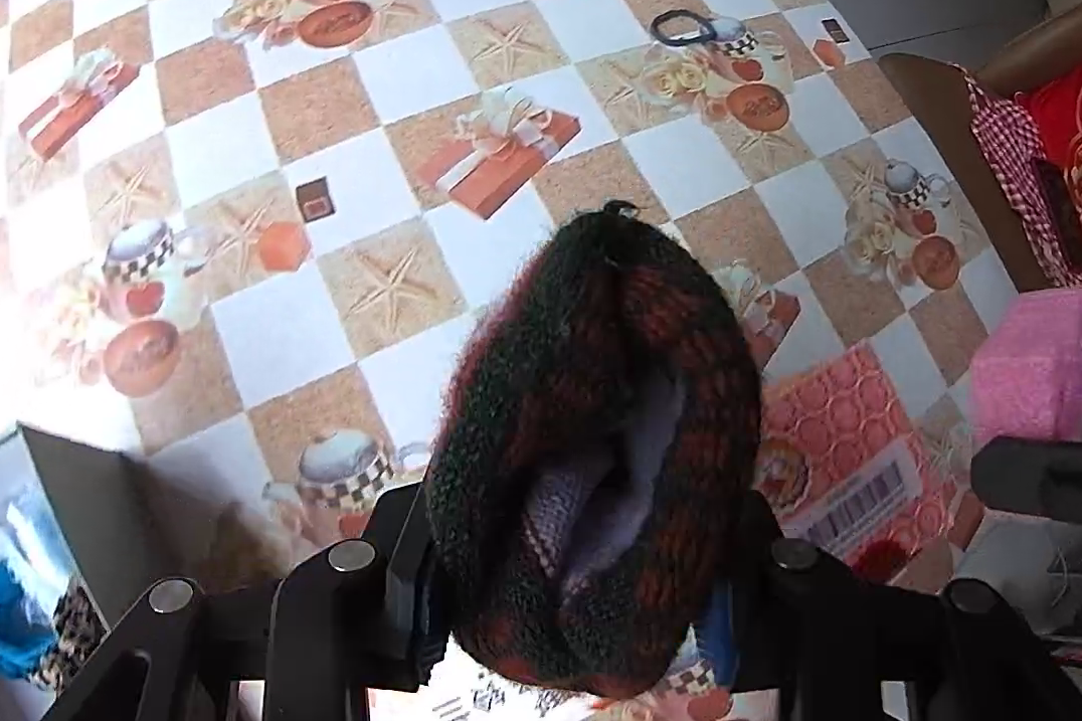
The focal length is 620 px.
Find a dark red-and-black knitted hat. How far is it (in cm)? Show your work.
Pixel: (595, 453)
Opposite edges: (446, 402), (746, 499)
Apparent size = sqrt((746 - 446)^2 + (499 - 402)^2) = 315 px
Actual size ≈ 4.2 cm
Depth = focal length * actual size / apparent size = 620 * 4.2 / 315 = 8.3 cm
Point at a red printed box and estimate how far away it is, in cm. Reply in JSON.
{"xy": [845, 442], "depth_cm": 17.5}
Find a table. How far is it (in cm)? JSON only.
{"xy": [386, 120], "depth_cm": 34.7}
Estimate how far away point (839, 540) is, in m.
0.163
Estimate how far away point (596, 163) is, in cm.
36.5
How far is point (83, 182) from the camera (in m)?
0.293
